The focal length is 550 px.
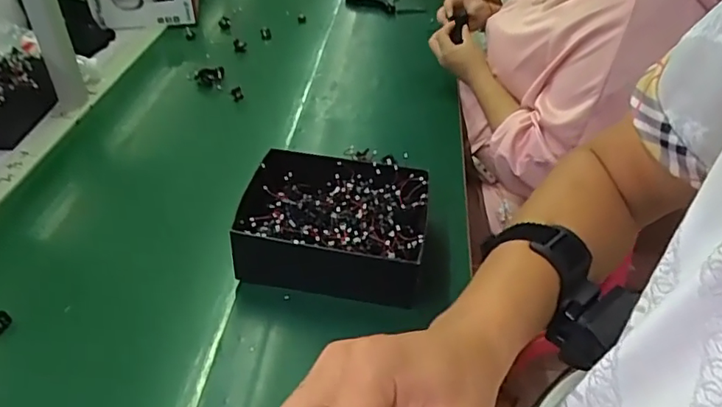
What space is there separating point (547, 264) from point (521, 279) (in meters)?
0.019

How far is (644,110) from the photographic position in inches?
12.87

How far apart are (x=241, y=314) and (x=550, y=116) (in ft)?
1.880

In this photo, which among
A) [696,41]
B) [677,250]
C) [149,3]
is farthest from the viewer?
[149,3]

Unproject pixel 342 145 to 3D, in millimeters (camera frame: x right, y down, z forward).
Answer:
(-36, -112, 1059)

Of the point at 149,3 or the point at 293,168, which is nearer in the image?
the point at 293,168

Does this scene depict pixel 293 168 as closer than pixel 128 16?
Yes

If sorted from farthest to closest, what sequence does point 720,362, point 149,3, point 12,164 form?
point 149,3 → point 12,164 → point 720,362

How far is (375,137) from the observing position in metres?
1.089

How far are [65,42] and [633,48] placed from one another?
95.8 centimetres

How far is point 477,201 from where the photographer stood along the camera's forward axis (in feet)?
3.452

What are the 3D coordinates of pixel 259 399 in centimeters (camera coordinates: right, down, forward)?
(-11.0, 21.2, 59.3)

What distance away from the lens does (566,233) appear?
1.150ft

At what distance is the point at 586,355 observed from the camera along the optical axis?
32.2 cm

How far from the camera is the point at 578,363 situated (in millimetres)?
326

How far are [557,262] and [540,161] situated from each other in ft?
1.955

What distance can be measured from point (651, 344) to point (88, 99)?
1142 mm

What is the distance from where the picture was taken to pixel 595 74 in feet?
2.753

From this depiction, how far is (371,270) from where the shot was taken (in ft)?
2.125

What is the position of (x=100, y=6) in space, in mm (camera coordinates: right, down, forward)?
(-722, -546, 1517)

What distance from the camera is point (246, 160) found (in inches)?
47.80

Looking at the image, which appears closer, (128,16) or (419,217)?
(419,217)

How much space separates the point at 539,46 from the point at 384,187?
40.0cm
